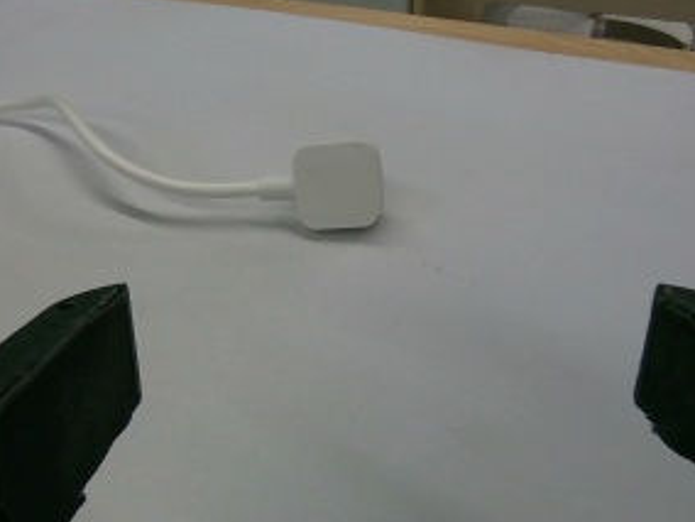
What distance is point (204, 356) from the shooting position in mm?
185

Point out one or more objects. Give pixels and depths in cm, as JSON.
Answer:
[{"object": "plug", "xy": [338, 185], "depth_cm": 22.0}]

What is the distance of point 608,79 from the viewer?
0.333 meters

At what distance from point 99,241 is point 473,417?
0.579 feet

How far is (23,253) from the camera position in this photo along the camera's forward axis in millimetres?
232

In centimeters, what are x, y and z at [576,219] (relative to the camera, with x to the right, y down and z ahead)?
(9.9, -1.8, 23.3)

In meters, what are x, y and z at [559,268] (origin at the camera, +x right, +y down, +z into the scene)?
(0.083, 0.003, 0.211)

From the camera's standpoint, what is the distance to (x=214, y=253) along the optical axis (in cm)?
22.6

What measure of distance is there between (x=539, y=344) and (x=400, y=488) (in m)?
0.071

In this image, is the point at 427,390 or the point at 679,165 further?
the point at 679,165

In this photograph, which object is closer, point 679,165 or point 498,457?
point 498,457

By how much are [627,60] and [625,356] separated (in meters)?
0.275

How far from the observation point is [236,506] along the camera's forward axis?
0.146 m

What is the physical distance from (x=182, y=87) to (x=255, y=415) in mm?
265

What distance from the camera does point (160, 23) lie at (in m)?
0.460

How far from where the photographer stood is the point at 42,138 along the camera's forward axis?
0.312 m

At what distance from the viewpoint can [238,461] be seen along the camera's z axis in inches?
6.10
